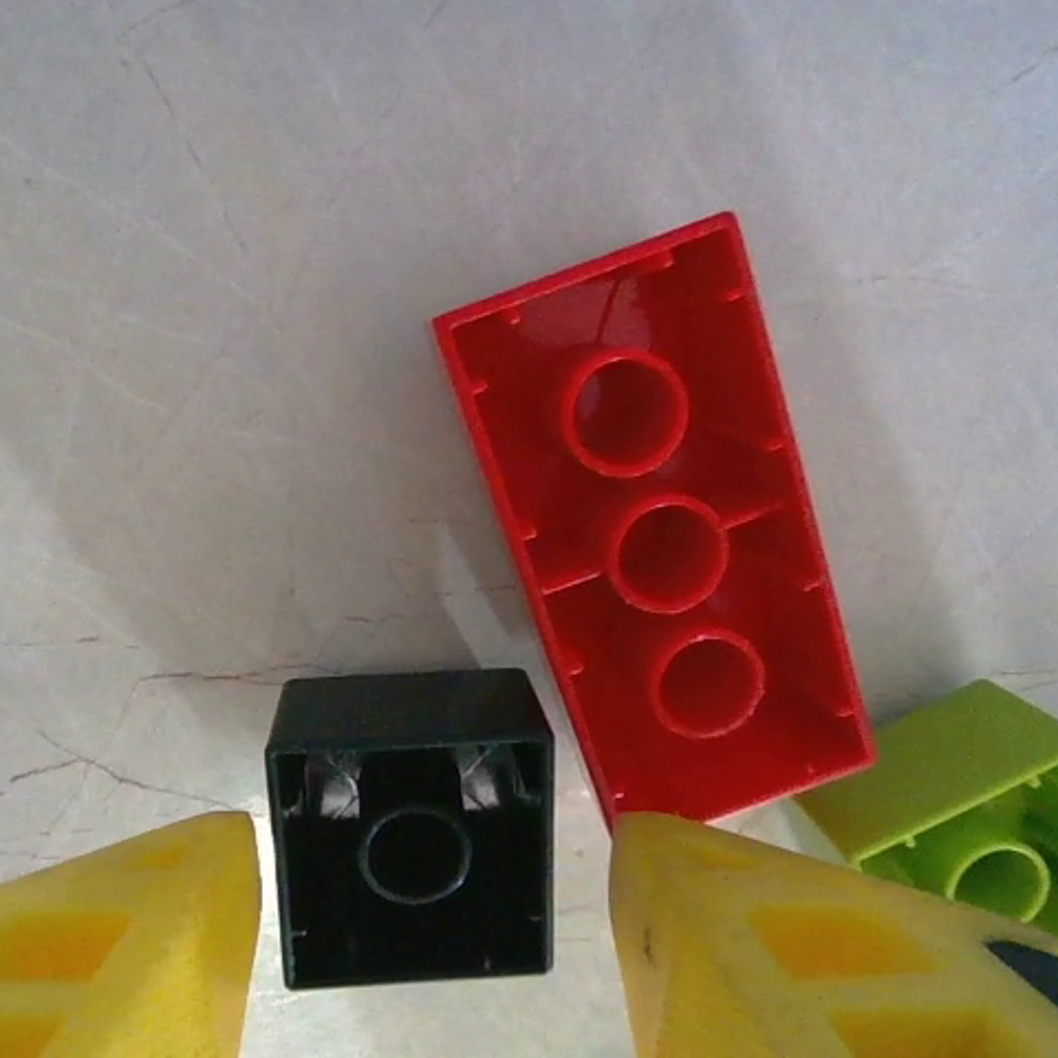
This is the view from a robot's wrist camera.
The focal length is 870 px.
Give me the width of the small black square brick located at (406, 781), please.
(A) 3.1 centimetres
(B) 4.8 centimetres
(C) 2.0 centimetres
A
